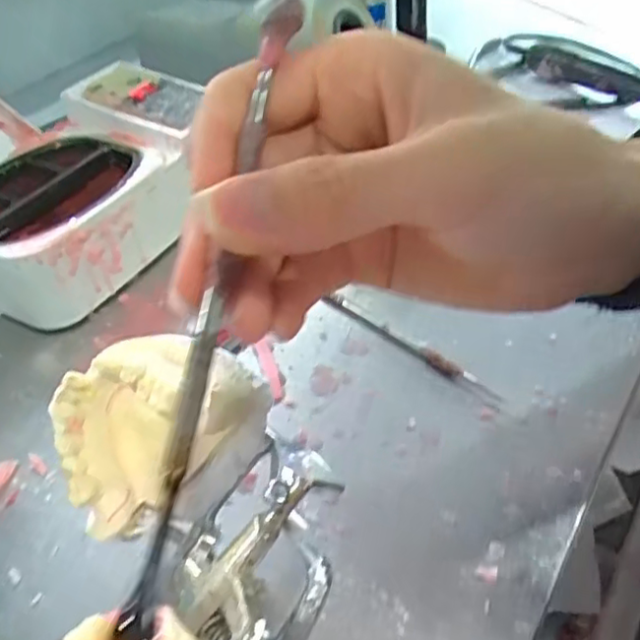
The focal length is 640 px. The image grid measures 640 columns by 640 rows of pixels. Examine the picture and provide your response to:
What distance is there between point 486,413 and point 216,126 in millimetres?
193

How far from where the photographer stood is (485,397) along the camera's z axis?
301 mm

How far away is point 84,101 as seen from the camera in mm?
436

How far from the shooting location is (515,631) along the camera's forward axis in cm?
22.9

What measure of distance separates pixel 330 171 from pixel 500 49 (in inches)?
21.71

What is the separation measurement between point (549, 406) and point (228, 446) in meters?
0.155

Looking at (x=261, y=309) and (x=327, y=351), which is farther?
(x=327, y=351)

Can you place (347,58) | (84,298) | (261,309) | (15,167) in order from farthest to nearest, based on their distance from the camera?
1. (15,167)
2. (84,298)
3. (347,58)
4. (261,309)

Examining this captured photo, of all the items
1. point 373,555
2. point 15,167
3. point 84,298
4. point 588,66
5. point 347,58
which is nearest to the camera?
point 347,58

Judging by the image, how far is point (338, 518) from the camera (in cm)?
26.3

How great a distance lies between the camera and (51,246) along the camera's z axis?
341 millimetres

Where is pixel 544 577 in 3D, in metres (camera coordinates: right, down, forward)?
(0.085, 0.098, 0.242)

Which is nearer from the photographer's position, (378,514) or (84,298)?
(378,514)

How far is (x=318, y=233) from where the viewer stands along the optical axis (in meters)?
0.148

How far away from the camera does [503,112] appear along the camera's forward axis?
6.11 inches

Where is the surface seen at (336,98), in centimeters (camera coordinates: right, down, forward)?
(0.4, -6.0, 17.4)

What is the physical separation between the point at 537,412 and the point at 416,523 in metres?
0.081

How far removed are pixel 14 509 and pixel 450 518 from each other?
18.7 centimetres

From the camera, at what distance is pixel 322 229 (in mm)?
147

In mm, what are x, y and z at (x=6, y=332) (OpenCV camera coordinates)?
(-180, 7, 372)

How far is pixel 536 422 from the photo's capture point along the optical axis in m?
0.292

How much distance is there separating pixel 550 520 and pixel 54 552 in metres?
0.202

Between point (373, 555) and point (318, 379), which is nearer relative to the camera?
point (373, 555)
